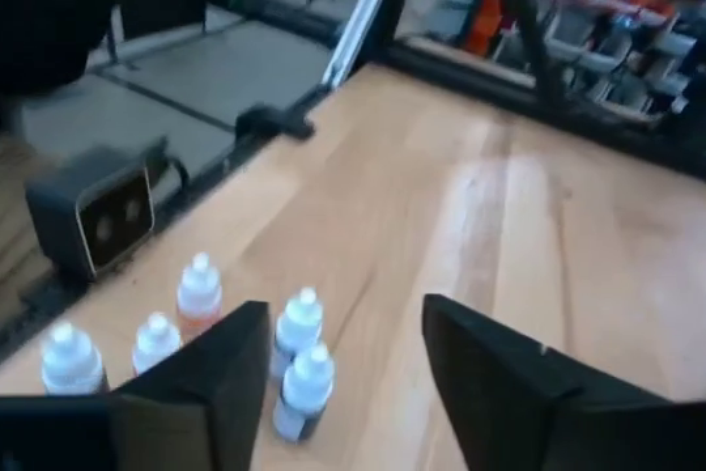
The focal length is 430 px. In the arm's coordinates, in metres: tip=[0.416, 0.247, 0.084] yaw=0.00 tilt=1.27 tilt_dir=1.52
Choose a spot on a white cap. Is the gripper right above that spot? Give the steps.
White cap: at (158, 338)
Going straight down, the gripper lands at: (299, 460)
Gap right in the image ≈ -0.054 m
Gap up in the image ≈ 0.014 m
Image right, in the arm's axes = (cos(yaw), sin(yaw)) = (cos(0.00), sin(0.00)) = (1.000, 0.000)
Image up, in the arm's axes = (-sin(yaw), cos(yaw)) = (0.000, 1.000)
Move = gap right * image right + gap up * image up = -0.054 * (1.000, 0.000) + 0.014 * (0.000, 1.000) = (-0.054, 0.014) m
Goal = tip + move = (0.416, 0.247) + (-0.054, 0.014) = (0.362, 0.261) m
Distance to move = sqrt((-0.054)^2 + 0.014^2) = 0.056 m
Lined up (within 0.02 m)? 0.056 >= 0.02, so no
